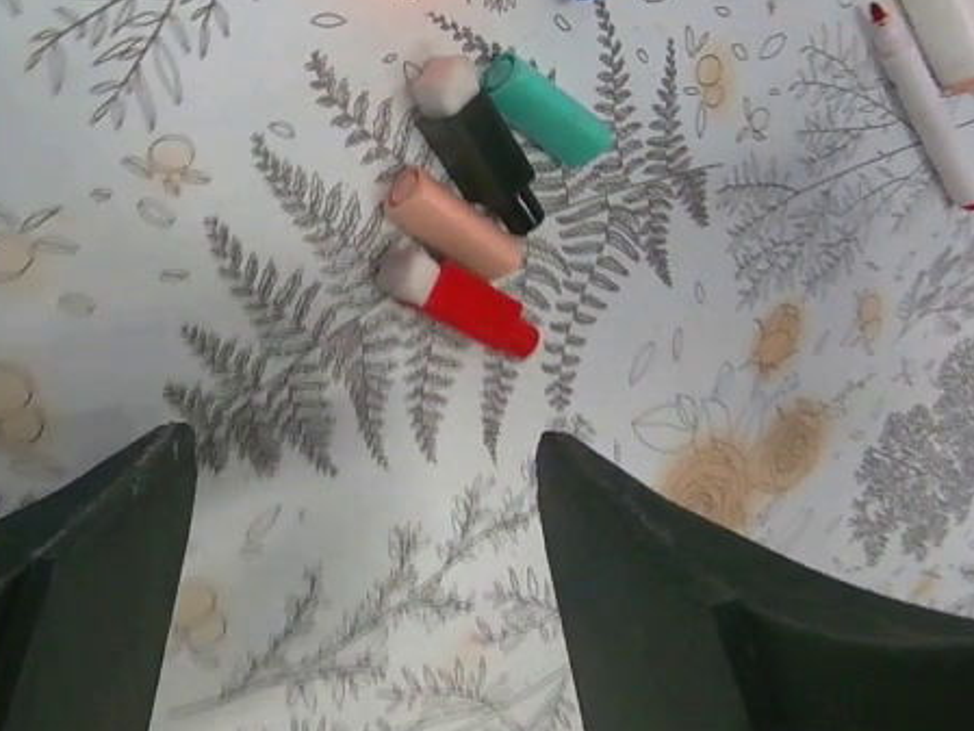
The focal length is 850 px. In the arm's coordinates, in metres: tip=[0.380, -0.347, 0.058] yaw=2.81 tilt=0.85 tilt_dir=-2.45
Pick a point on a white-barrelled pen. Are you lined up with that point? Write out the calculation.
White-barrelled pen: at (925, 109)
Spot straight below the gripper: (287, 409)
Gap right in the picture ≈ 0.203 m
Gap up in the picture ≈ 0.069 m
Picture right, in the arm's axes = (cos(yaw), sin(yaw)) = (cos(2.81), sin(2.81)) = (-0.946, 0.326)
Picture up, in the arm's axes = (-sin(yaw), cos(yaw)) = (-0.326, -0.946)
Move = gap right · picture right + gap up · picture up = 0.203 · (-0.946, 0.326) + 0.069 · (-0.326, -0.946) = (-0.215, 0.001) m
Goal = tip + move = (0.380, -0.347) + (-0.215, 0.001) = (0.165, -0.346) m
Length of the move = √((-0.215)² + 0.001²) = 0.215 m
Lined up (within 0.02 m)? 0.215 ≥ 0.02, so no
